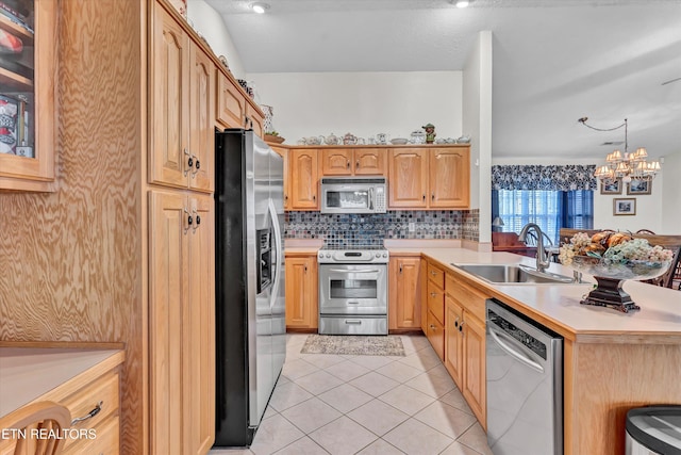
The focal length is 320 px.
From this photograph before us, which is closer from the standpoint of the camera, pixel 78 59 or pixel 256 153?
pixel 78 59

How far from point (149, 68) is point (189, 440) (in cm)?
145

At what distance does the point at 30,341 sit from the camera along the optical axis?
105 cm

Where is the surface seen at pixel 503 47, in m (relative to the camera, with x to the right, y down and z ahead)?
(1.76, -1.93, 3.44)

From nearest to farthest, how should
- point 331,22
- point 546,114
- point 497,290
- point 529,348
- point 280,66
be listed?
point 529,348 → point 497,290 → point 331,22 → point 280,66 → point 546,114

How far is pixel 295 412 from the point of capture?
2.04 metres

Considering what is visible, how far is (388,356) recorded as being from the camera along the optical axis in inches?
114

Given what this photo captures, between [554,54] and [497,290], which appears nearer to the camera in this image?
[497,290]

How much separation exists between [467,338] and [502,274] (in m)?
0.66

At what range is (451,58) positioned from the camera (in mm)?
3639

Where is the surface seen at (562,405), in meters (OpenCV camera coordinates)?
(0.78, 0.62, 1.12)

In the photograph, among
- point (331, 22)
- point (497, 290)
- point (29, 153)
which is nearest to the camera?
point (29, 153)

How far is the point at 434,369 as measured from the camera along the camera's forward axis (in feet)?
8.63

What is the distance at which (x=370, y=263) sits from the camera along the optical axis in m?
3.33

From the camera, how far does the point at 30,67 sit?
0.98 metres

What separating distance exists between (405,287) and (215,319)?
219 centimetres

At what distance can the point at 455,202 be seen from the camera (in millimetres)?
3604

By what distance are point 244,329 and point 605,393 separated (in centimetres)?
155

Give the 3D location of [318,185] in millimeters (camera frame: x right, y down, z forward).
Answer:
(-251, -477, 3678)

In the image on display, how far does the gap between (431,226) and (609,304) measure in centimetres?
269

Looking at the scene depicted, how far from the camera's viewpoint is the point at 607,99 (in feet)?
15.0

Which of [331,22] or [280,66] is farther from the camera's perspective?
[280,66]

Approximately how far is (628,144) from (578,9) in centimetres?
462
